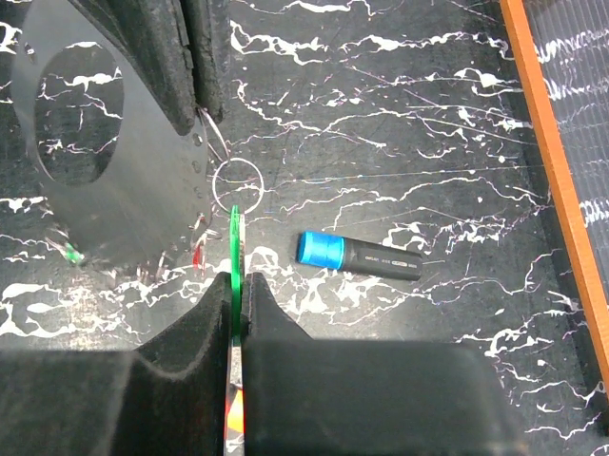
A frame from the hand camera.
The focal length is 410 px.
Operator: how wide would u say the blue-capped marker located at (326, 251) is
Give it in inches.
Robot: 1.0 inches
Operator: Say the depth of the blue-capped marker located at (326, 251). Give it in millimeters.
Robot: 325 millimeters
